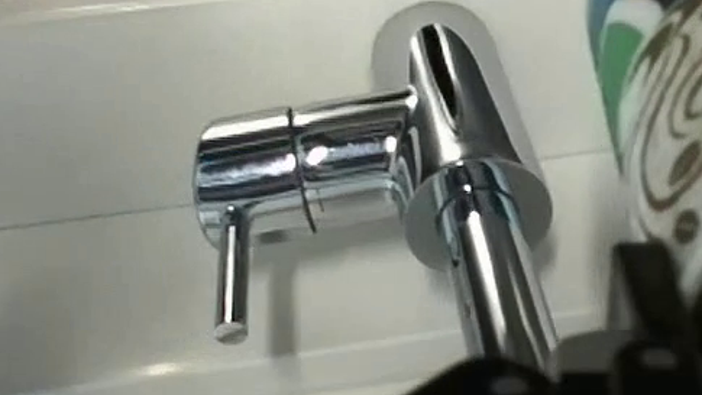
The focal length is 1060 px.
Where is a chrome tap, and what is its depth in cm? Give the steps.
Location: (401, 156)
Edge pixels: (195, 194), (544, 186)
Size in the image = √((544 − 195)² + (194 − 186)²) = 349 px
Actual size ≈ 12.3 cm
Distance = focal length × actual size ÷ size in the image = 1060 × 12.3 ÷ 349 = 37.4 cm
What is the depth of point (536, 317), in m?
0.327
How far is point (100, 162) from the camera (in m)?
0.452
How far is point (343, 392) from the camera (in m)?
0.415
